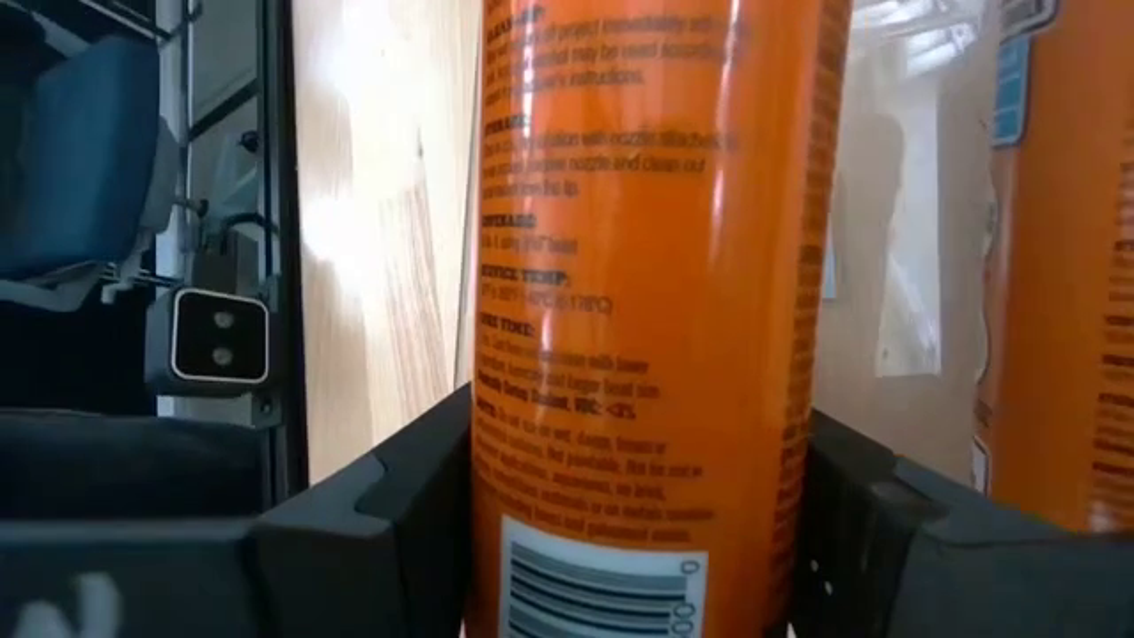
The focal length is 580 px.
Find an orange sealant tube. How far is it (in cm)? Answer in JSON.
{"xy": [660, 121], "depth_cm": 6.1}
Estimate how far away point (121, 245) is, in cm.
115.9
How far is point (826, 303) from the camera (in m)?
0.169
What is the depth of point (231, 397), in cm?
27.0
